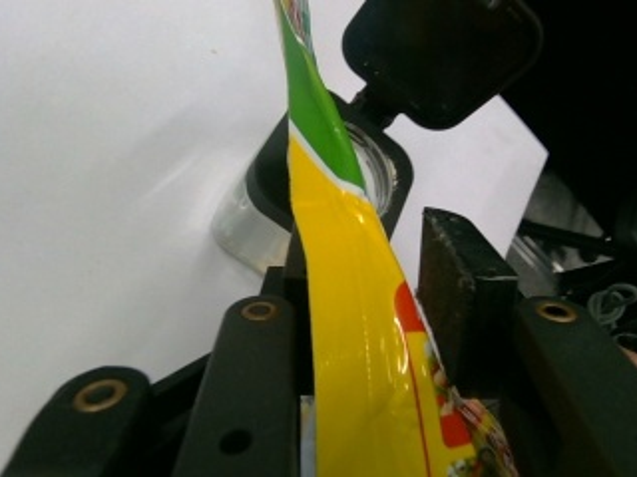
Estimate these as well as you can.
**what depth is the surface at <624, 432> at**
4.9 cm

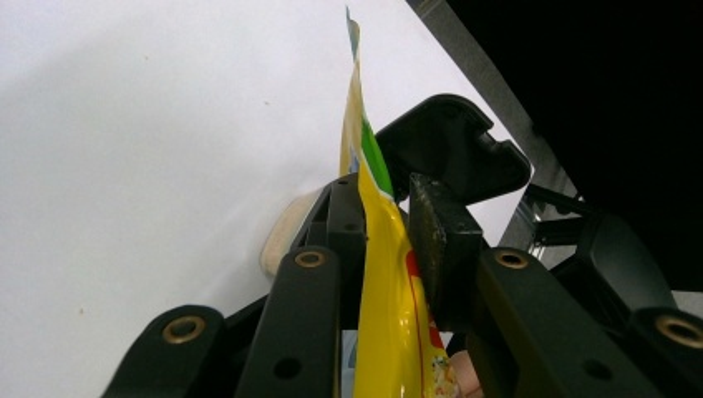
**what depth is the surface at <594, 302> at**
38.8 cm

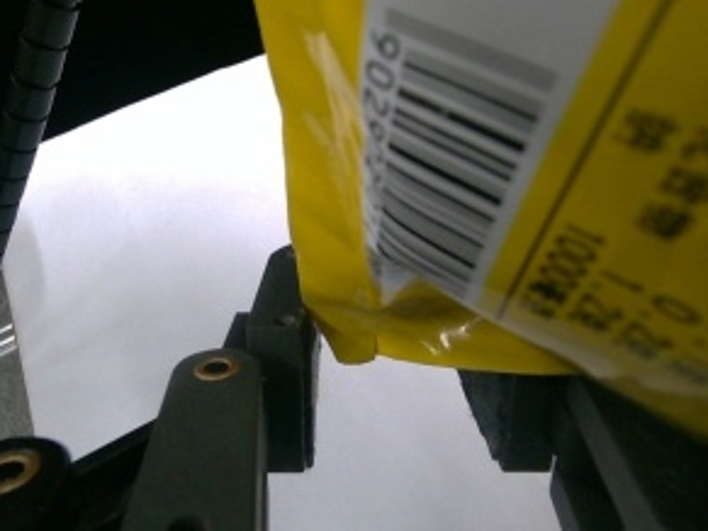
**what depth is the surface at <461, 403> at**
19.7 cm

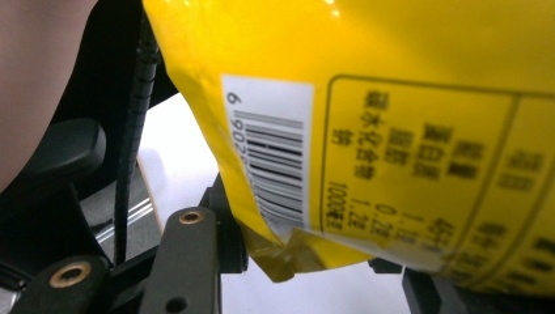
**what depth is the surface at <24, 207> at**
23.4 cm

